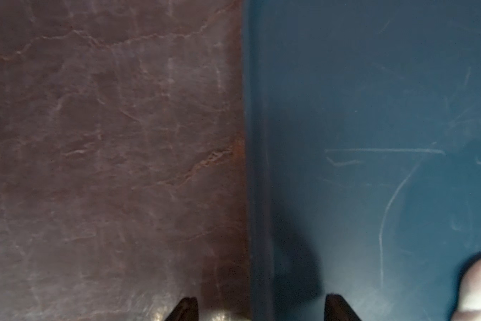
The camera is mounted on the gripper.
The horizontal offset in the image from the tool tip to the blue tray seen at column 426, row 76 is 0.069 meters right.
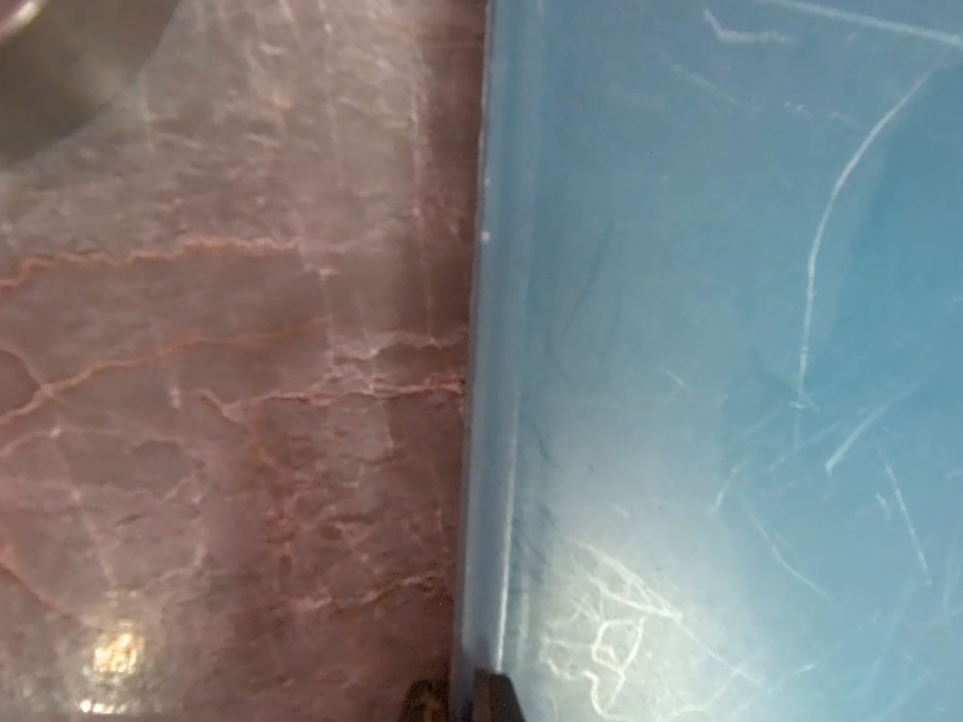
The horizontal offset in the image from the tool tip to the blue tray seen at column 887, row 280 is 0.067 meters right.
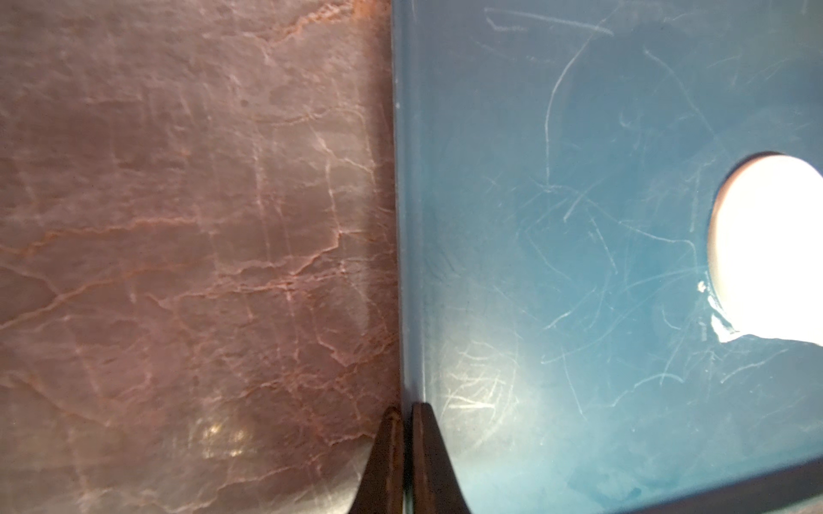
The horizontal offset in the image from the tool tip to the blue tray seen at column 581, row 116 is 0.061 meters right.
